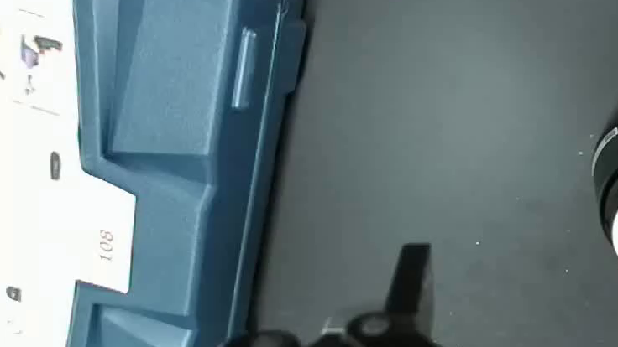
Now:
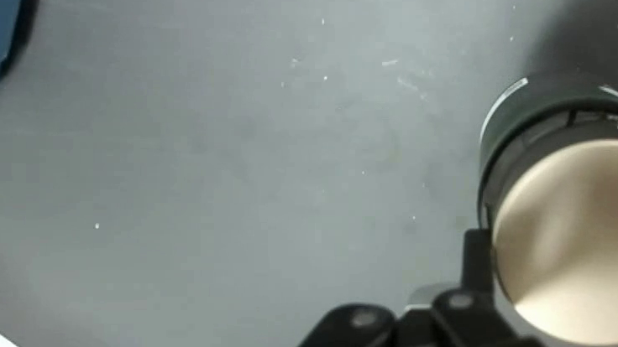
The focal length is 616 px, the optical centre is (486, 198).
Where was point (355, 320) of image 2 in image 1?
on the gripper
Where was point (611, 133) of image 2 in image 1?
moved
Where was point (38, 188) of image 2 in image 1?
out of view
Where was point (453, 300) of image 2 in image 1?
on the gripper
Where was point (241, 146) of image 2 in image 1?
out of view
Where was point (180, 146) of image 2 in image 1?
out of view
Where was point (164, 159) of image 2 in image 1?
out of view
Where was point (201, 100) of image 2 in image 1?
out of view
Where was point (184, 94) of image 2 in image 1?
out of view
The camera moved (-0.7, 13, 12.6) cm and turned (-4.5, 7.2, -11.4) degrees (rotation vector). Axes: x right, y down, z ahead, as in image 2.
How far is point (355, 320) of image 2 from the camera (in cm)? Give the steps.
Same point in image 1: it moves with the camera, so can't triangulate
Depth by eye ≈ 11.3 cm
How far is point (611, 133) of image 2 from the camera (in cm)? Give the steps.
Same point in image 1: it moved, so can't triangulate
Depth by eye ≈ 14.3 cm
